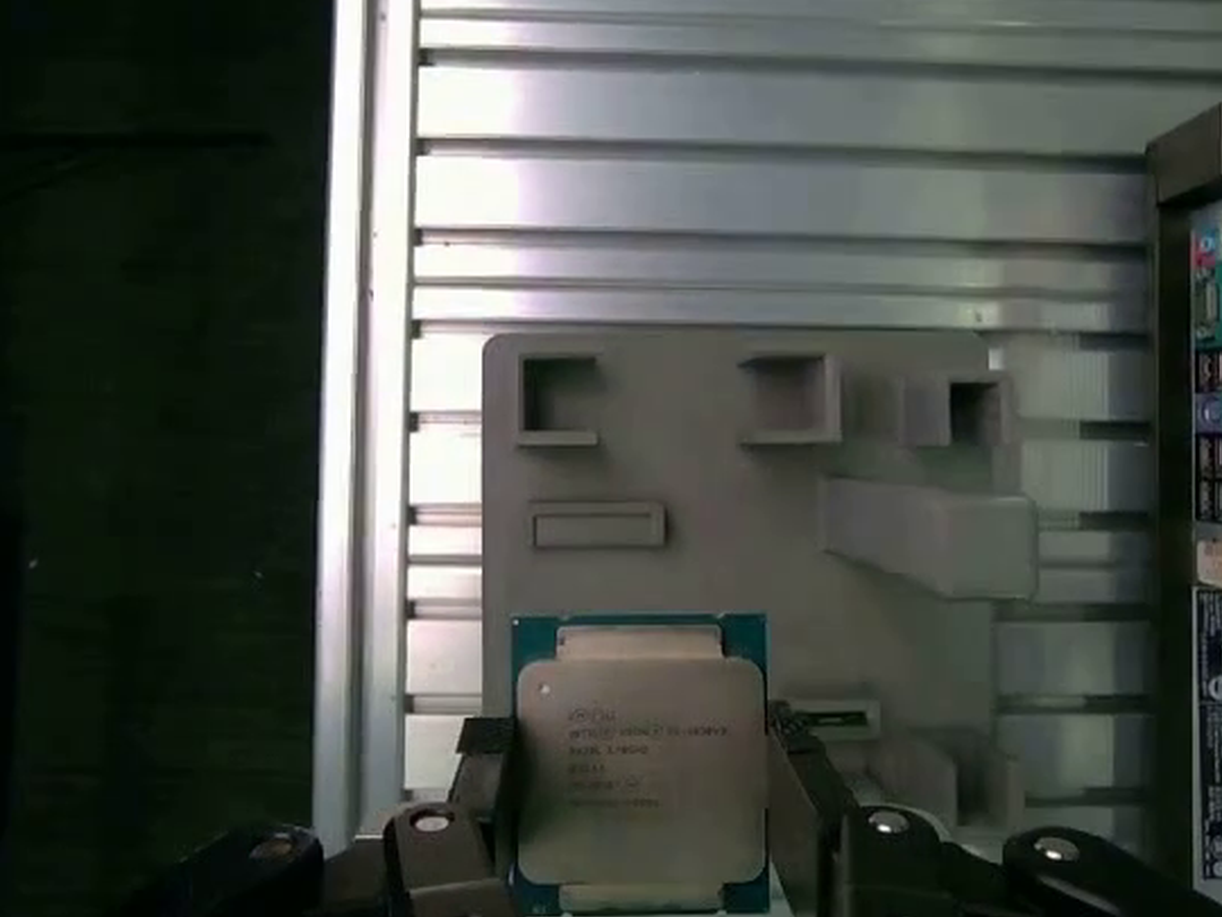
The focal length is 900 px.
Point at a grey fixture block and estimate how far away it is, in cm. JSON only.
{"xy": [960, 544], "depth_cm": 24.3}
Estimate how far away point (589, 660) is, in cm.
15.4
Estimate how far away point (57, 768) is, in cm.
119.4
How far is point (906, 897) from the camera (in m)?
0.094
